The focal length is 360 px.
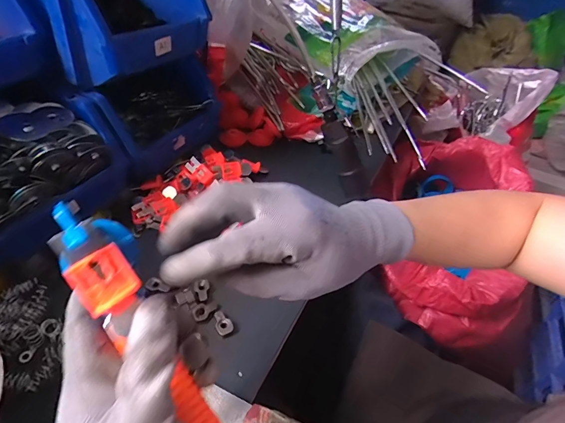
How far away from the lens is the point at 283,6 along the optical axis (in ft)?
2.463

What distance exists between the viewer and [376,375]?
496mm

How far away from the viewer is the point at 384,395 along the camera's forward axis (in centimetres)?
48.5

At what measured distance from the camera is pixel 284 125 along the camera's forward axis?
70.0 cm

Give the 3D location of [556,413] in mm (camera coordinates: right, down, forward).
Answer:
(195, 144, 255)

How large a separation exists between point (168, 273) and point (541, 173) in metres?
2.221

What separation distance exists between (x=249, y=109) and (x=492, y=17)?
204.3cm

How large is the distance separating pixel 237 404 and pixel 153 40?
0.444m

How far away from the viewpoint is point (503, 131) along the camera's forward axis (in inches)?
36.39

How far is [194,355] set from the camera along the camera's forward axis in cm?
20.5

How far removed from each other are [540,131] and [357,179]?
2.017 metres

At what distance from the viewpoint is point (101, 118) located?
1.517 feet

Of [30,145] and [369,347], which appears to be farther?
[369,347]

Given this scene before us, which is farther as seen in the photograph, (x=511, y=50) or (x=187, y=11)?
(x=511, y=50)

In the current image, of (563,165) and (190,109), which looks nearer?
(190,109)

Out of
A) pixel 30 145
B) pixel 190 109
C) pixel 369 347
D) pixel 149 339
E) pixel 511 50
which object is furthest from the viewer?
pixel 511 50

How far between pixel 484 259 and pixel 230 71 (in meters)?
0.618

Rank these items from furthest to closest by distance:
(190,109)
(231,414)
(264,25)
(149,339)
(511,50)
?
(511,50), (264,25), (190,109), (231,414), (149,339)

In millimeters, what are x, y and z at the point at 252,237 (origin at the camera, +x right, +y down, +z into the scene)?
(-17, 15, 200)

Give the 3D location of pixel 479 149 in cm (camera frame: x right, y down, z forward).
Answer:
(41.1, -12.8, 74.6)

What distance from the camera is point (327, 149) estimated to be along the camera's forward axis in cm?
52.7

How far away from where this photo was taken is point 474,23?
188.8 centimetres

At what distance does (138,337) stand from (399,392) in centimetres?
42.5
